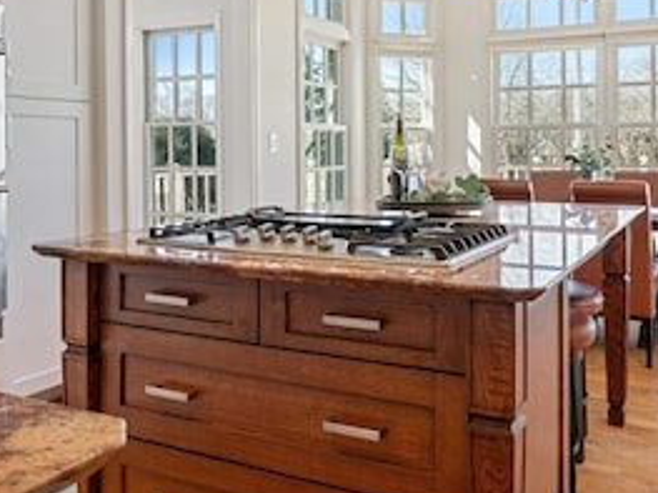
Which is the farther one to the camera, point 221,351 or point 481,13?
point 481,13

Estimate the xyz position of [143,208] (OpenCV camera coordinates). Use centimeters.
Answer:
(-97, -21, 402)

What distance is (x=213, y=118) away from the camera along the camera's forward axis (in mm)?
5278

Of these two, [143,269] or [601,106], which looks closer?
[143,269]

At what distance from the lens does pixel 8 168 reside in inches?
129

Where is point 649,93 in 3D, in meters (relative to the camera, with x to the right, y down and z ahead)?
(2.51, -1.20, 5.51)

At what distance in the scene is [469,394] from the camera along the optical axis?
1.49 meters

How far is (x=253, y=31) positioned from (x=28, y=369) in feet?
8.10

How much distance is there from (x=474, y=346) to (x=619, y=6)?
16.2 ft

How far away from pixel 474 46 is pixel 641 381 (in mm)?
3440

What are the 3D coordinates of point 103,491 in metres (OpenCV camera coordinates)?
(-0.59, 0.64, 2.08)

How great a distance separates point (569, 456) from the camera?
2142 mm

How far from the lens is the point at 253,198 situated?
4824 mm

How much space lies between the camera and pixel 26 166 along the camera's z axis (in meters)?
3.37

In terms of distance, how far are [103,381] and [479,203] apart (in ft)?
4.75

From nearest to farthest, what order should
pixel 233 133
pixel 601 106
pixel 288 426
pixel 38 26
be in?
pixel 288 426 → pixel 38 26 → pixel 233 133 → pixel 601 106

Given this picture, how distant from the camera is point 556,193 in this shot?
4473mm

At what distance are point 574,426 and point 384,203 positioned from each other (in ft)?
3.39

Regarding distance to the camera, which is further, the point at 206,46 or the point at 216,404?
the point at 206,46

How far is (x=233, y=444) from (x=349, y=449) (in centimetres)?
31

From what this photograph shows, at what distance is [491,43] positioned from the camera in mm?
6010

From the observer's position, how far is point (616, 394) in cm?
303

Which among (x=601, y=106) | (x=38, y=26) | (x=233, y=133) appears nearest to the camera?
(x=38, y=26)
